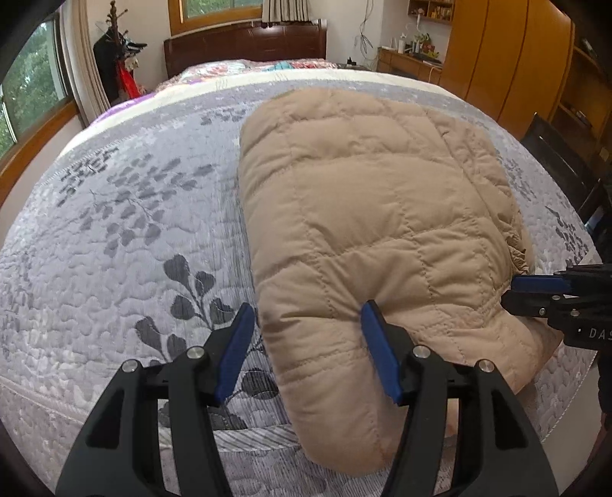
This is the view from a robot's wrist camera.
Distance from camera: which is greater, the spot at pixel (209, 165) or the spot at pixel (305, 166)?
The spot at pixel (209, 165)

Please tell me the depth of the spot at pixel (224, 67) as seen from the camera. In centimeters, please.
163.3 cm

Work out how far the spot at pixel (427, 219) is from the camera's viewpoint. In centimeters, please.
13.4 cm

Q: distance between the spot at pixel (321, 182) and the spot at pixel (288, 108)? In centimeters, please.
9.4 cm

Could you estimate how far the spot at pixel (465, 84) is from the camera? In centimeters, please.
119.1 cm

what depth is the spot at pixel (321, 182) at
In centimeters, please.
14.3 cm

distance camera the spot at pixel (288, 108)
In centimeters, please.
17.8 cm

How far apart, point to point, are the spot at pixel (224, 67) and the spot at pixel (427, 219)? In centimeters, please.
248.4 cm

